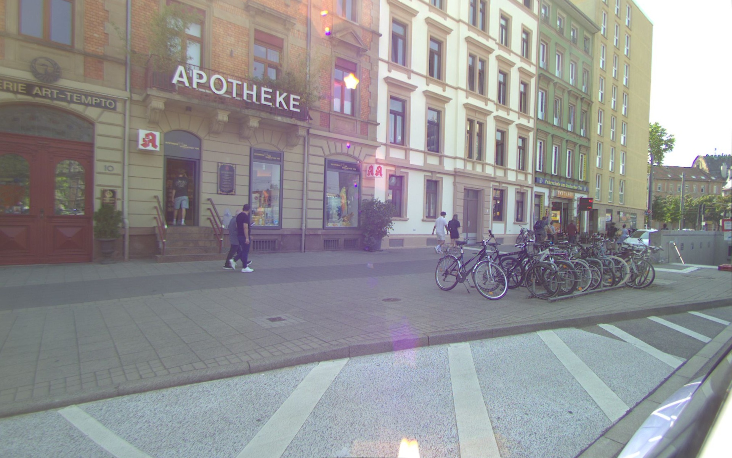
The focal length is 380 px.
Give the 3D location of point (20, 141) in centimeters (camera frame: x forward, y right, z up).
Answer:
(953, -859, 202)

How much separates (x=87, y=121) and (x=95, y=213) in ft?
8.09

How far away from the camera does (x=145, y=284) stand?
727 cm

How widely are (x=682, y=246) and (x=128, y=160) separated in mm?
21560

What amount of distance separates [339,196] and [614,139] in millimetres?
30276

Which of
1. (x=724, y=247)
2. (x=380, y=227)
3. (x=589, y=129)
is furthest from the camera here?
(x=589, y=129)

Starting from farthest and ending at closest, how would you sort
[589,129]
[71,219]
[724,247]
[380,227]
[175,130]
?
1. [589,129]
2. [724,247]
3. [380,227]
4. [175,130]
5. [71,219]

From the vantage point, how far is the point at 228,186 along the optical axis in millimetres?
12647

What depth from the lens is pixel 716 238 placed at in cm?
2105

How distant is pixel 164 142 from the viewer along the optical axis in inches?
454

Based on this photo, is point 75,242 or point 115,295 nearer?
point 115,295

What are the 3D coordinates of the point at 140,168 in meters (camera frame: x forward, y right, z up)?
(11.03, -6.42, 1.57)

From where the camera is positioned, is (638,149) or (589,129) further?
(638,149)

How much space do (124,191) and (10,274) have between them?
338 cm

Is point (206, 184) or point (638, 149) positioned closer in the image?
point (206, 184)

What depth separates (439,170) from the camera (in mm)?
19076

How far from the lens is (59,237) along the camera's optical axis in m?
10.1

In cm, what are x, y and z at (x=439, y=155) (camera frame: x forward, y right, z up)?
(1949, 402, 341)

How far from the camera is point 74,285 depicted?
709 centimetres

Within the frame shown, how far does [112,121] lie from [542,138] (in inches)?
1001

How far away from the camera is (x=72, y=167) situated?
1023 centimetres

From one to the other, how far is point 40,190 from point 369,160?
11.0m

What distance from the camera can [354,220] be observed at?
16383 mm
